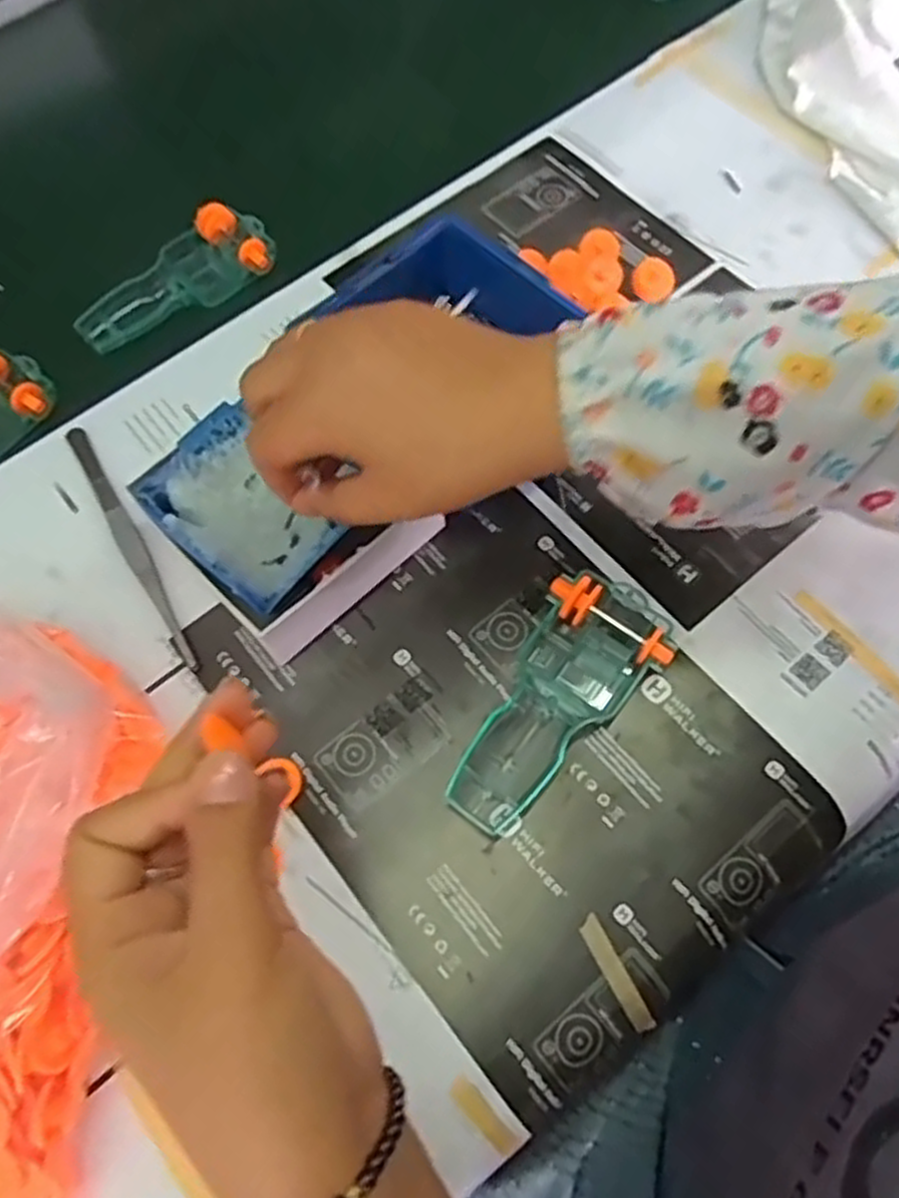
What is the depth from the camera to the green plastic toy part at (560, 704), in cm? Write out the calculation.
Edges: (641, 599), (450, 806)
Actual span across the view ≈ 12.5 cm
Apparent span = sqrt((641 - 450)^2 + (806 - 599)^2) = 282 px
Focal length ≈ 800 px
Depth = focal length * actual span / apparent span = 800 * 12.5 / 282 = 35.5 cm
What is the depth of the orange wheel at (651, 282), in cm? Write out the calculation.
Edges: (653, 256), (653, 303)
Actual span across the view ≈ 2.6 cm
Apparent span = 303 - 256 = 47 px
Depth = focal length * actual span / apparent span = 800 * 2.6 / 47 = 44.3 cm
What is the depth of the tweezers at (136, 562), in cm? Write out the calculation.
Edges: (73, 429), (196, 673)
Actual span across the view ≈ 13.6 cm
Apparent span = sqrt((196 - 73)^2 + (673 - 429)^2) = 273 px
Depth = focal length * actual span / apparent span = 800 * 13.6 / 273 = 39.9 cm
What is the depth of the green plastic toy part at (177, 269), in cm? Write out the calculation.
Edges: (104, 354), (255, 217)
Actual span across the view ≈ 12.3 cm
Apparent span = sqrt((255 - 104)^2 + (354 - 217)^2) = 204 px
Depth = focal length * actual span / apparent span = 800 * 12.3 / 204 = 48.2 cm
